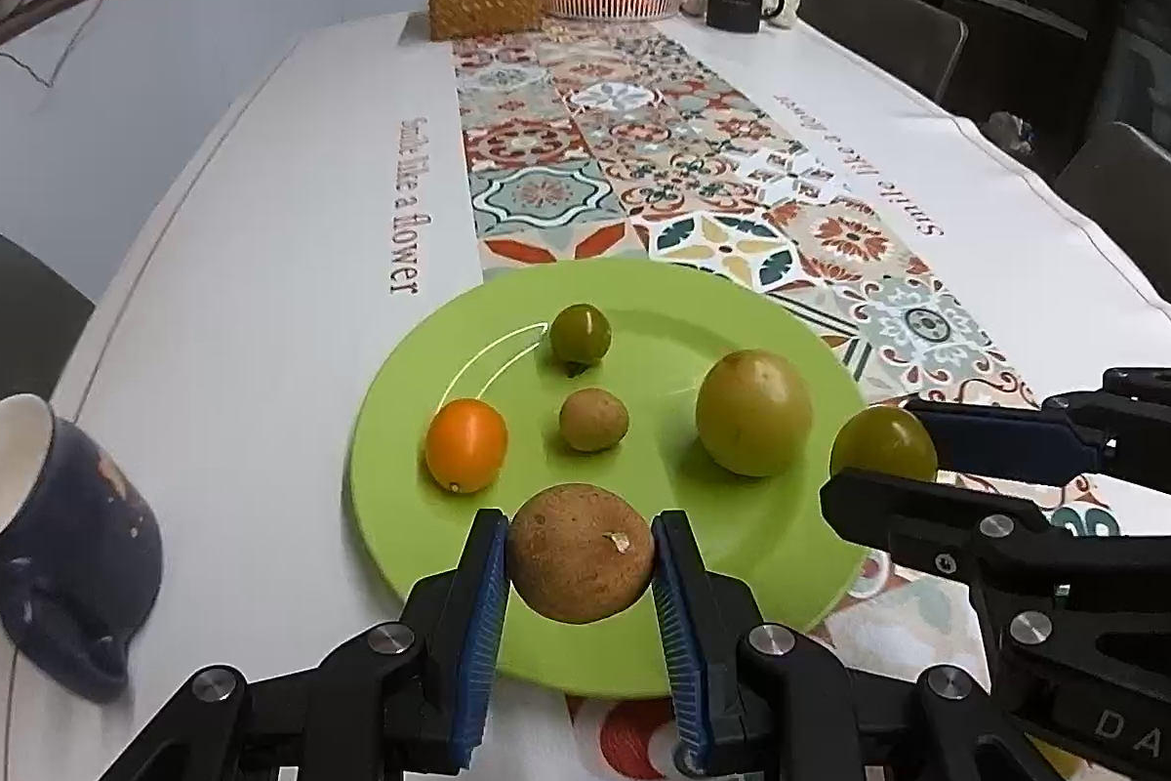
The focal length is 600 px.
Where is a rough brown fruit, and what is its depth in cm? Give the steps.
Pixel: (581, 551)
Opposite edges: (509, 554), (654, 554)
Size in the image = 654 − 509 = 145 px
Real size ≈ 2.6 cm
Distance = focal length × real size / size in the image = 600 × 2.6 / 145 = 10.8 cm
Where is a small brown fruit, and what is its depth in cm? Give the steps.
Pixel: (591, 419)
Opposite edges: (558, 420), (628, 420)
Size in the image = 628 − 558 = 70 px
Real size ≈ 2.8 cm
Distance = focal length × real size / size in the image = 600 × 2.8 / 70 = 24.0 cm
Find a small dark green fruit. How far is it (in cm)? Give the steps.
Pixel: (581, 334)
Opposite edges: (579, 304), (579, 369)
Size in the image = 369 − 304 = 65 px
Real size ≈ 2.9 cm
Distance = focal length × real size / size in the image = 600 × 2.9 / 65 = 26.8 cm
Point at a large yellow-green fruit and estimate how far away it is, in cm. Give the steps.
Pixel: (752, 411)
Opposite edges: (733, 473), (773, 355)
Size in the image = √((773 − 733)² + (473 − 355)²) = 125 px
Real size ≈ 4.8 cm
Distance = focal length × real size / size in the image = 600 × 4.8 / 125 = 23.0 cm
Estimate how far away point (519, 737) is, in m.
0.17
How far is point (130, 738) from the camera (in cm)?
15.2
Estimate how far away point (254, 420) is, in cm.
26.6
